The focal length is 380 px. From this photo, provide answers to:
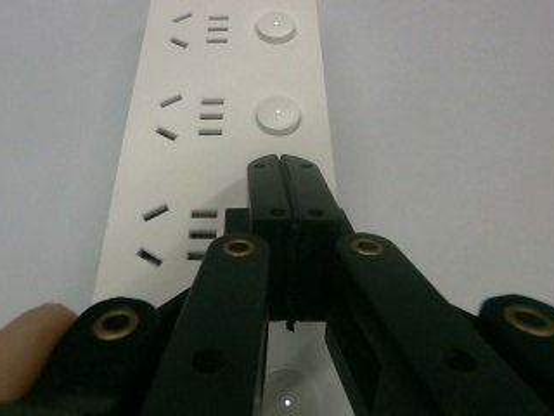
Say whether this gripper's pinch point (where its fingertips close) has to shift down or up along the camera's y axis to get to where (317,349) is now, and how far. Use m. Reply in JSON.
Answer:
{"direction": "down", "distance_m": 0.033}

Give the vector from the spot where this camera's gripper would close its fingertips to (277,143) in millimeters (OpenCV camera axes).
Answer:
(-2, -23, 12)

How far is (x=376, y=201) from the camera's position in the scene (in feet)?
0.487

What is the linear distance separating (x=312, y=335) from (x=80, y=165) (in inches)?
4.71

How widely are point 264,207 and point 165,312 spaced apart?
0.102ft

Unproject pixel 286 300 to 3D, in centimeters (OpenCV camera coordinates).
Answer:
(0.2, 2.1, 8.6)

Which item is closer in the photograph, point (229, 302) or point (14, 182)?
point (229, 302)

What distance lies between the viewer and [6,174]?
0.150m

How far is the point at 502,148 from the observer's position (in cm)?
16.2

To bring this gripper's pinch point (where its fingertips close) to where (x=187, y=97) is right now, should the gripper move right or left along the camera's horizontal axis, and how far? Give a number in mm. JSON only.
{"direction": "left", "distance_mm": 34}

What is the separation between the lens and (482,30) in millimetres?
194

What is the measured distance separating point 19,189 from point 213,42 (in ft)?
0.325

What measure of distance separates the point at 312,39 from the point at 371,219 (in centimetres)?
7.3

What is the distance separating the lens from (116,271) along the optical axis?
0.103 m

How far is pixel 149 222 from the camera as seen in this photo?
0.361 feet

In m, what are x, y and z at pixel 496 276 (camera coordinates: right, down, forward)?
(0.077, 0.024, 0.136)

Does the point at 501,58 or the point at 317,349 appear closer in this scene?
the point at 317,349

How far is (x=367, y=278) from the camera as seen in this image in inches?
2.75

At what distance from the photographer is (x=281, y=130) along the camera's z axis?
126mm

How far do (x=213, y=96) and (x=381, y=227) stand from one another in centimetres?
7.8

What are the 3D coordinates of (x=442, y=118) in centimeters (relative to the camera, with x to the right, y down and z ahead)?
(7.2, -3.9, 16.8)

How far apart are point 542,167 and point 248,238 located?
0.139 m

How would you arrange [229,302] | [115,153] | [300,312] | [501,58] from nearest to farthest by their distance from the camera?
1. [229,302]
2. [300,312]
3. [115,153]
4. [501,58]

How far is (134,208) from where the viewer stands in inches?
4.41

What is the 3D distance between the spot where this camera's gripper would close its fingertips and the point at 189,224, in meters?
0.029

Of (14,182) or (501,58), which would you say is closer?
(14,182)

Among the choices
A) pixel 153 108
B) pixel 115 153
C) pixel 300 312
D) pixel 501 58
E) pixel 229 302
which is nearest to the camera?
pixel 229 302
